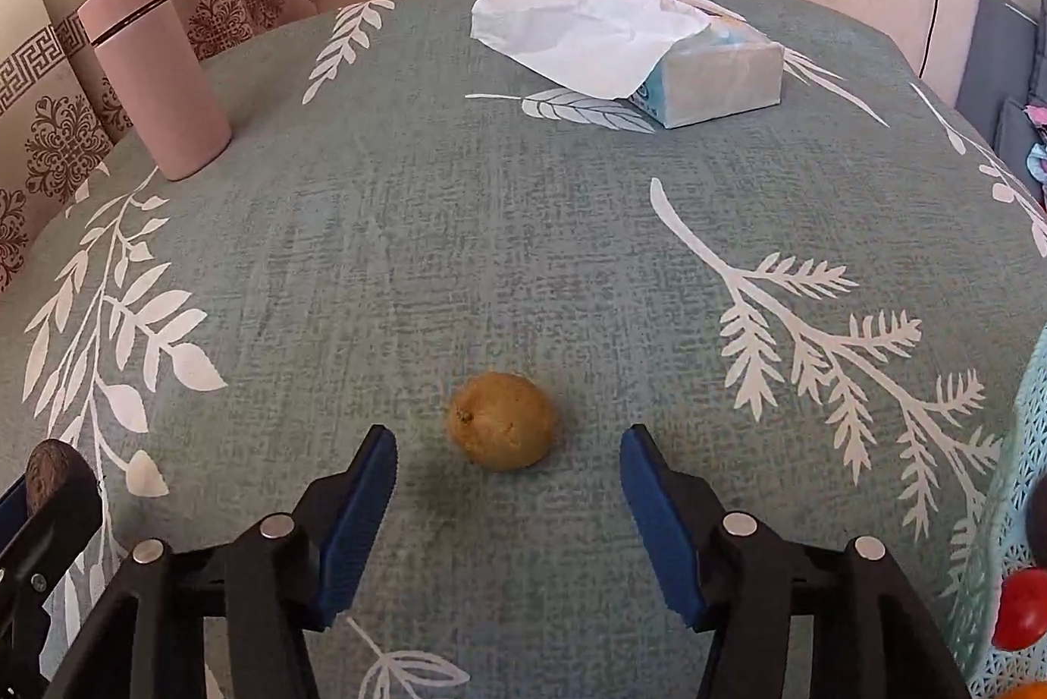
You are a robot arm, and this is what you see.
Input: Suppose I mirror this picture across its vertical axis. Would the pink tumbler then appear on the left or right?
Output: Right.
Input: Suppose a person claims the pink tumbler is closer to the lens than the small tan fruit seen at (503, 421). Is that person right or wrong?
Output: Wrong.
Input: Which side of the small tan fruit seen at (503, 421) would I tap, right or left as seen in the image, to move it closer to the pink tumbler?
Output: Right.
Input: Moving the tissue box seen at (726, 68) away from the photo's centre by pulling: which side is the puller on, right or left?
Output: Right.
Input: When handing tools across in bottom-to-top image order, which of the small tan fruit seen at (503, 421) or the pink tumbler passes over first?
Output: The small tan fruit.
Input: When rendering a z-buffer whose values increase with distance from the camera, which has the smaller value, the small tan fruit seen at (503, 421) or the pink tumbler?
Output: The small tan fruit.
